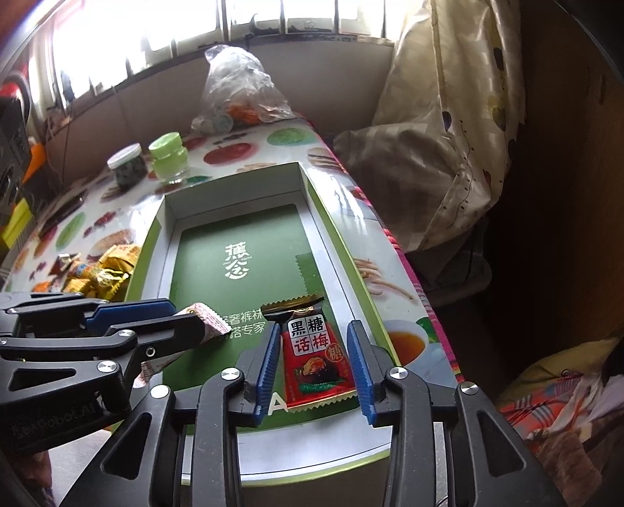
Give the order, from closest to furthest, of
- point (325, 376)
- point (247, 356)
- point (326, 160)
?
point (247, 356)
point (325, 376)
point (326, 160)

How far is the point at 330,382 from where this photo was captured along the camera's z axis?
11.1 centimetres

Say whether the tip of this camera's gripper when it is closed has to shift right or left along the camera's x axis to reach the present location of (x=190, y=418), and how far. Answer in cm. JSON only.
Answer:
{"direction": "left", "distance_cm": 4.1}

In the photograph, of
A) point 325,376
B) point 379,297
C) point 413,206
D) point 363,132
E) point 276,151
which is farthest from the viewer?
point 363,132

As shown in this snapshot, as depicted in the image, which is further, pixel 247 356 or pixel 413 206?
pixel 413 206

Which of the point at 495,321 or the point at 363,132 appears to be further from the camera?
the point at 495,321

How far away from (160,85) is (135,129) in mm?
138

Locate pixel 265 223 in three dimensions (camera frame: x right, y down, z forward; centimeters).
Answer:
(-4.2, -3.9, 21.5)

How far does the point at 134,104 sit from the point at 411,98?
2.405 feet

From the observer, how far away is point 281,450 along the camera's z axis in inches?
3.75

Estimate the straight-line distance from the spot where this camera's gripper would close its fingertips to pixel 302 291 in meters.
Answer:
0.039

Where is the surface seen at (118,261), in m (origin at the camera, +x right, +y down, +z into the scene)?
(-0.181, -0.003, 0.172)

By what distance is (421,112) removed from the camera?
1.562 feet

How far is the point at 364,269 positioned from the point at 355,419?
0.109 m

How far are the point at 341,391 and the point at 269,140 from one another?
0.388 m

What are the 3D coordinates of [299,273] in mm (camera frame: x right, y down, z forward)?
(-8, 6, 173)

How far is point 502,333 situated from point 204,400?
859 millimetres

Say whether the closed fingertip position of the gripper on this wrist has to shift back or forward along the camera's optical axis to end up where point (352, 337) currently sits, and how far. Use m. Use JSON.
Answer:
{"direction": "back", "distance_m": 0.024}

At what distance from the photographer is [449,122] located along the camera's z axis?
0.358m

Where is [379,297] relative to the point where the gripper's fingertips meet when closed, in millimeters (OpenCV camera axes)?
(47, -14, 34)

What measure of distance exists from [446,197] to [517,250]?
32.7cm

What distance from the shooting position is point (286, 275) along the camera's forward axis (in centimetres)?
17.3

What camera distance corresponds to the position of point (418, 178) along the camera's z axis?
1.521 ft

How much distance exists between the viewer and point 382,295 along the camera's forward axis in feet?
0.539

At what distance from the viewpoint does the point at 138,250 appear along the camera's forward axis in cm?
18.6

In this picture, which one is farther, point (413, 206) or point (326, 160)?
point (413, 206)

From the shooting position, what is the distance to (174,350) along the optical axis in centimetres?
9.5
